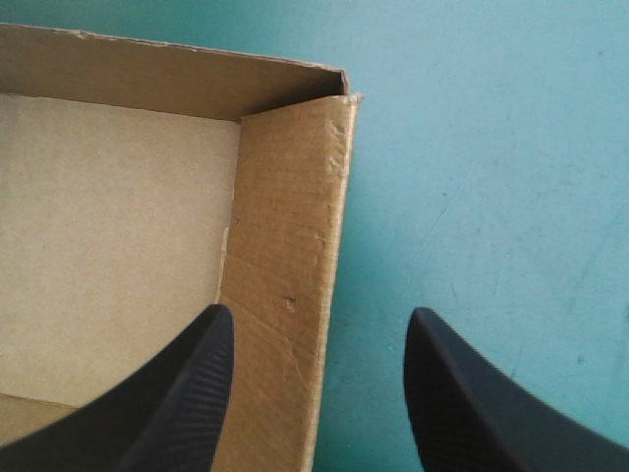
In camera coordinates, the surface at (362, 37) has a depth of 28.2 cm.
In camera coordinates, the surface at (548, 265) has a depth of 27.0 cm.
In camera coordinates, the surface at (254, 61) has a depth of 17.4 cm.
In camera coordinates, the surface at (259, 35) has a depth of 28.5 cm.
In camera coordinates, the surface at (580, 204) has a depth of 27.0 cm.
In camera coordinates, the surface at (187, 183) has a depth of 28.3 cm.
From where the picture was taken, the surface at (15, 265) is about 28.6 cm away.
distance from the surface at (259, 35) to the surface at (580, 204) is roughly 20.4 cm
